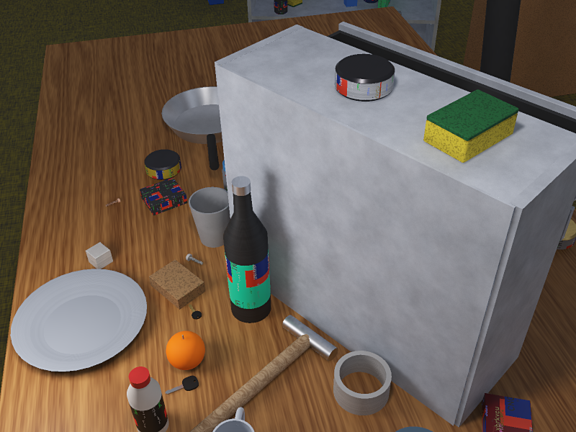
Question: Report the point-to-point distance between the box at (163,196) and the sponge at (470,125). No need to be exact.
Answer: approximately 3 feet

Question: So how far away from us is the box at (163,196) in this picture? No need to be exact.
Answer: approximately 5 feet

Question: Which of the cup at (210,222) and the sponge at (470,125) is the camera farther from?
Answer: the cup

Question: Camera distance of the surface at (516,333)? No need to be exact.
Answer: approximately 3 feet

